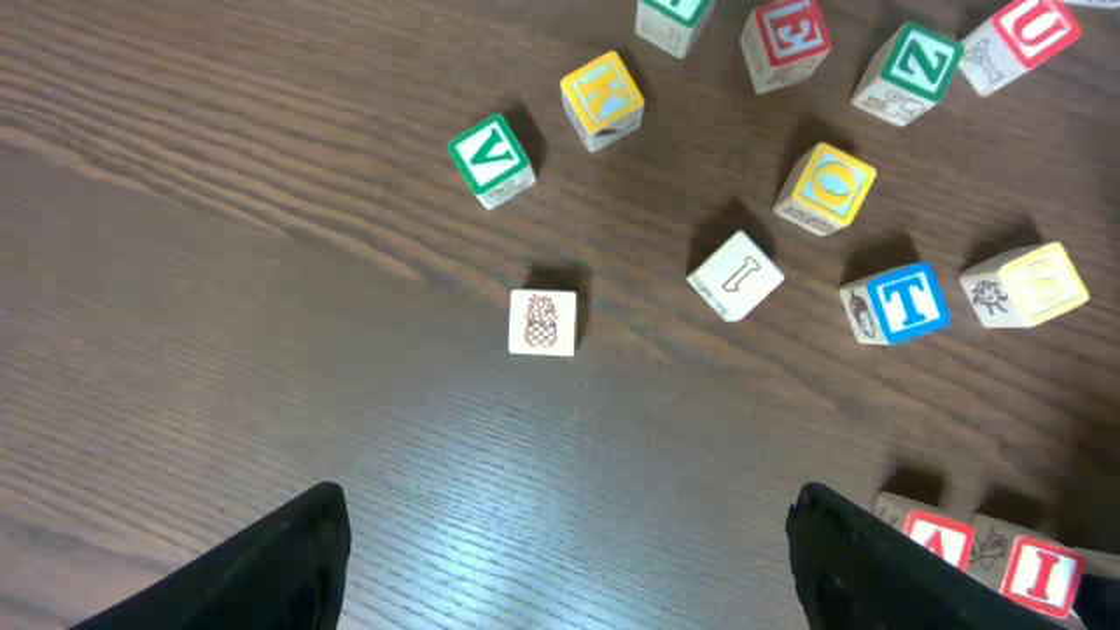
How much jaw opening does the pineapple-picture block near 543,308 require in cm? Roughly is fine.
My estimate is 3 centimetres.

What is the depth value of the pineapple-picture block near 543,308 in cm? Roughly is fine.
The pineapple-picture block near 543,308 sits about 26 centimetres away.

